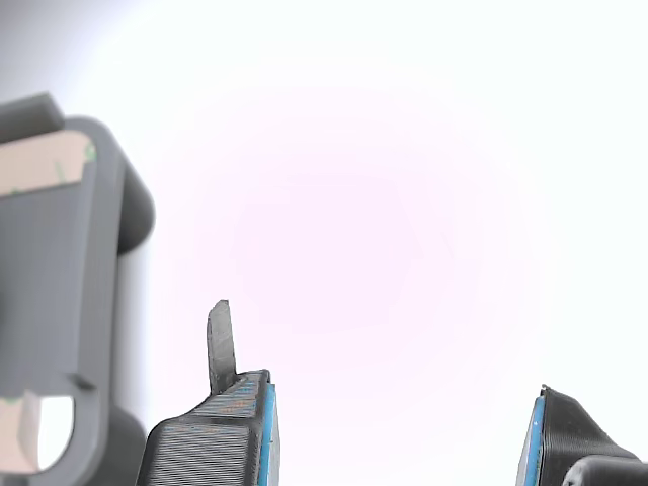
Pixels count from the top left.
- What's the range from the camera to pixel [596, 331]? Use cm. Format: JSON
- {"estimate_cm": 28.3}
- Depth ordering question: pixel [179, 227] in front of pixel [92, 454] relative to the camera? Format: JSON
- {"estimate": false}
- Pixel [361, 25] is how far from pixel [299, 81]? Use cm. Format: JSON
- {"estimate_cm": 5.2}
